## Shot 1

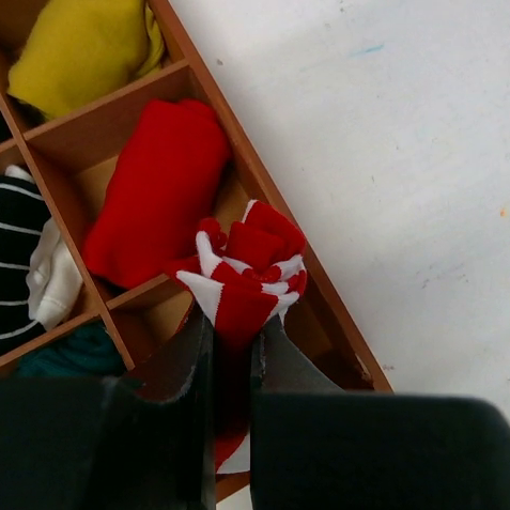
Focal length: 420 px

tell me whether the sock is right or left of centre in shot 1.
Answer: Left.
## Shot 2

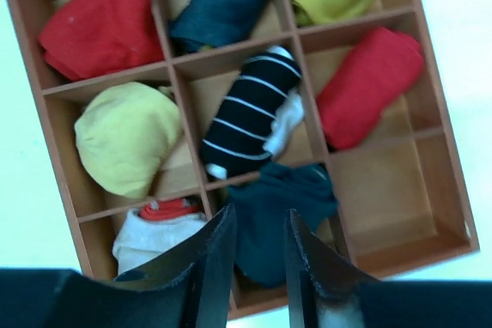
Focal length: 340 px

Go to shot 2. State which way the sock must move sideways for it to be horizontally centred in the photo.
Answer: Left.
